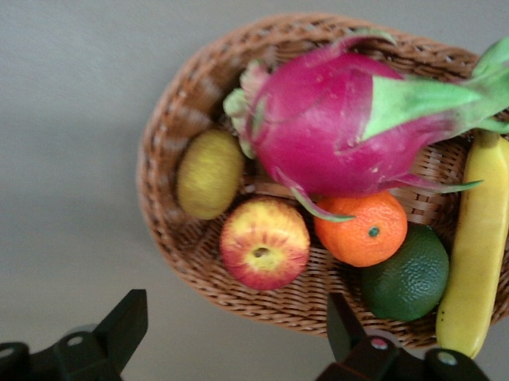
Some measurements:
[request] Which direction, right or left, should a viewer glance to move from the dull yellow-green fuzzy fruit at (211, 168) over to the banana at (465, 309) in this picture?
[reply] right
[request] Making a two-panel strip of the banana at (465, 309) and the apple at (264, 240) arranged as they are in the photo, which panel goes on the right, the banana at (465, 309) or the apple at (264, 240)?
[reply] the banana
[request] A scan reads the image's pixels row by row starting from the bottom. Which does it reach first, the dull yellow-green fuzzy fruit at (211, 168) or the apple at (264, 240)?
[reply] the apple
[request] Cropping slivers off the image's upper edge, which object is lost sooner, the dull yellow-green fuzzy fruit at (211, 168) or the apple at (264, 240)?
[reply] the dull yellow-green fuzzy fruit
